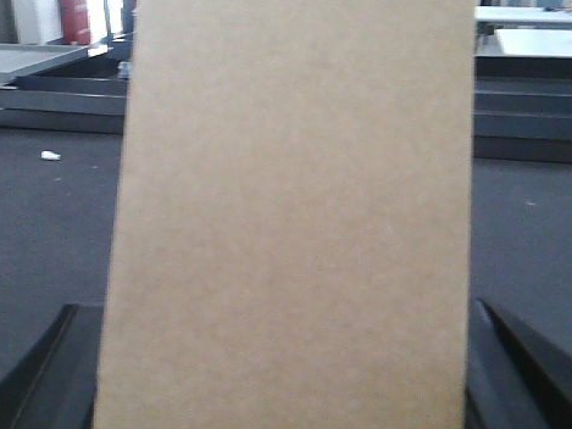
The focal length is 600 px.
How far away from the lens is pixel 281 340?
0.089m

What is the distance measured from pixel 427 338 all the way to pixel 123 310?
4.4cm

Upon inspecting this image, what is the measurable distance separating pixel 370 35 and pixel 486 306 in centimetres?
5.2

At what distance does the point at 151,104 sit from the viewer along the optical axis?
0.299 feet

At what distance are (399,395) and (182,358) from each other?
3.1 cm

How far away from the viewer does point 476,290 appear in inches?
26.17

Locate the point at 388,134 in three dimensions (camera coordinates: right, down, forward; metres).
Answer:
(0.015, -0.012, 0.090)

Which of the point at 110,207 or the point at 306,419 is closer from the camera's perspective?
the point at 306,419

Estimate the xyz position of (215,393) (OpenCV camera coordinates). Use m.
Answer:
(-0.010, 0.026, 0.088)

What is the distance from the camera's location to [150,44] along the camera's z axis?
3.61 inches

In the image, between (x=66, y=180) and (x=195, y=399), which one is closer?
(x=195, y=399)

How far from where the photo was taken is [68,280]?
69.0cm

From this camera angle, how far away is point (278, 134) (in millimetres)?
90

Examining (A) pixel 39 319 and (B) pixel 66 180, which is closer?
(A) pixel 39 319

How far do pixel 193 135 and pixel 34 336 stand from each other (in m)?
0.561

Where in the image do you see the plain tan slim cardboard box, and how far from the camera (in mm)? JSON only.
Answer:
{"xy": [289, 209], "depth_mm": 90}

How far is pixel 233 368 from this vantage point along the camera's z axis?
0.291 feet

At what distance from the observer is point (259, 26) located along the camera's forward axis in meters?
0.091
